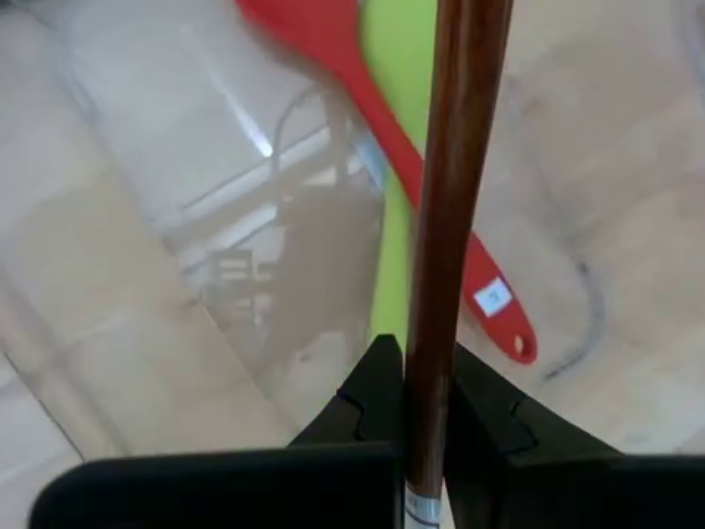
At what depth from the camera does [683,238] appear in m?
0.20

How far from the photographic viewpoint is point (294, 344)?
0.636 ft

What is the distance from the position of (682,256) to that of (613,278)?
34mm

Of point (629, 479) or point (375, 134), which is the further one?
point (375, 134)

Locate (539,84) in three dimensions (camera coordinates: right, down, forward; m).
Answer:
(0.077, -0.074, 0.192)

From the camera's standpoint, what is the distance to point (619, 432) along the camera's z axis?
0.21m

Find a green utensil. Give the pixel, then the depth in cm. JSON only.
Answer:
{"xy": [394, 221], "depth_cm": 18.2}

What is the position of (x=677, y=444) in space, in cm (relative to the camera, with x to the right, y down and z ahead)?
(15.2, 8.4, 21.3)

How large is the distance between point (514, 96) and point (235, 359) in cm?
15.5

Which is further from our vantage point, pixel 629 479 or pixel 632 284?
pixel 632 284

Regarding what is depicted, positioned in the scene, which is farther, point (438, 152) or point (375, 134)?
point (375, 134)

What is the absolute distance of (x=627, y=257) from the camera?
0.20 metres

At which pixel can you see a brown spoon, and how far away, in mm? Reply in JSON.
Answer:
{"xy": [463, 175], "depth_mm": 65}

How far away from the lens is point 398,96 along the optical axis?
0.17 metres

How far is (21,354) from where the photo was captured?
18.6cm

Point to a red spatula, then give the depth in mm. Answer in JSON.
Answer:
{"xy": [337, 59], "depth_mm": 166}

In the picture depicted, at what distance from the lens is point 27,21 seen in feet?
0.57

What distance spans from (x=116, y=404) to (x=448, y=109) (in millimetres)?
183

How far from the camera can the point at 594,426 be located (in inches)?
8.21

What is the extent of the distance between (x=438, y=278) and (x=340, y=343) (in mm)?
128
